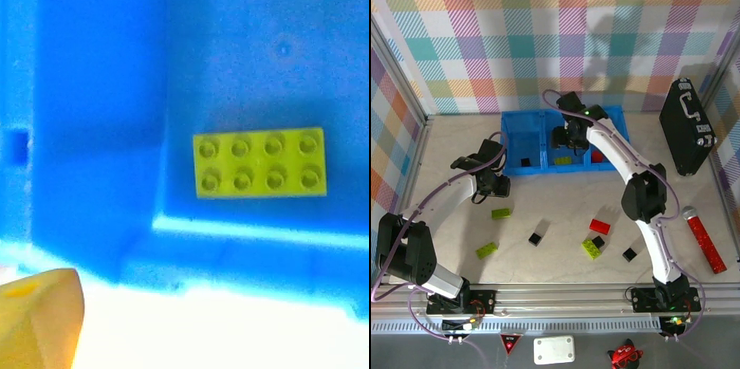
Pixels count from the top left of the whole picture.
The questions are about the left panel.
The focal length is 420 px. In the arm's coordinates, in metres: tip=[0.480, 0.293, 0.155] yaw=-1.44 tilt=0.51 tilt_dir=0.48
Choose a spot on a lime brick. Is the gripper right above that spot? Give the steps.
Lime brick: pixel (259, 162)
Going straight down, the gripper lands at: (273, 203)
Offset right in the picture ≈ -0.005 m
Offset up in the picture ≈ 0.023 m
Picture right, in the arm's axes = (cos(yaw), sin(yaw)) = (cos(-1.44), sin(-1.44)) = (0.130, -0.991)
Picture up, in the arm's axes = (-sin(yaw), cos(yaw)) = (0.991, 0.130)
Move = offset right * picture right + offset up * picture up = -0.005 * (0.130, -0.991) + 0.023 * (0.991, 0.130) = (0.022, 0.008) m
New position = tip + move = (0.480, 0.293) + (0.022, 0.008) = (0.502, 0.301) m
Length of the move = sqrt(0.022^2 + 0.008^2) = 0.023 m
Lined up (within 0.02 m)? 0.023 >= 0.02, so no
